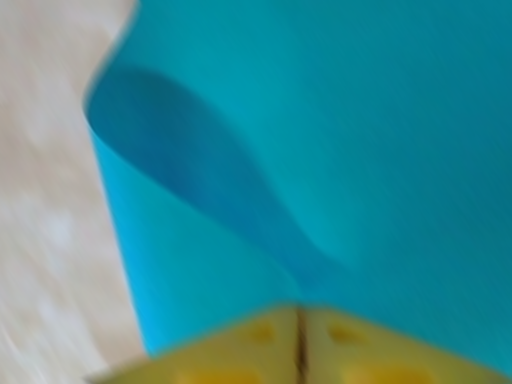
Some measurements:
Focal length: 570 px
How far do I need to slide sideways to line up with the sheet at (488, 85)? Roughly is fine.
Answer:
3 centimetres to the right
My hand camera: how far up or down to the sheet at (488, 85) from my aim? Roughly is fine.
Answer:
4 centimetres up
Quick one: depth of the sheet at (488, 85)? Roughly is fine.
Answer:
8 centimetres
